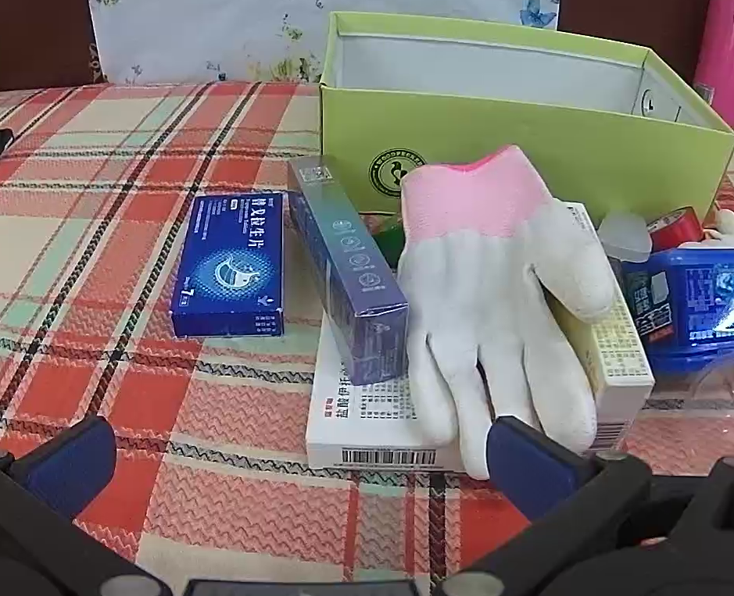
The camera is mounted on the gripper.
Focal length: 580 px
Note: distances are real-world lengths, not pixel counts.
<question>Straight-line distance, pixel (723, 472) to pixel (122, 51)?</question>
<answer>About 63.3 cm.</answer>
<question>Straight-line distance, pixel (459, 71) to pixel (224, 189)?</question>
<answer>About 21.8 cm.</answer>
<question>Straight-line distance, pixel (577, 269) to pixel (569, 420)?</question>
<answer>About 5.8 cm.</answer>
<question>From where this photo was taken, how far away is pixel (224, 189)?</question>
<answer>About 38.9 cm.</answer>
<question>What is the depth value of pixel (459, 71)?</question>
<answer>About 45.1 cm.</answer>
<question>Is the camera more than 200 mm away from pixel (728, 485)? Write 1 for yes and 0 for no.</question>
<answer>0</answer>
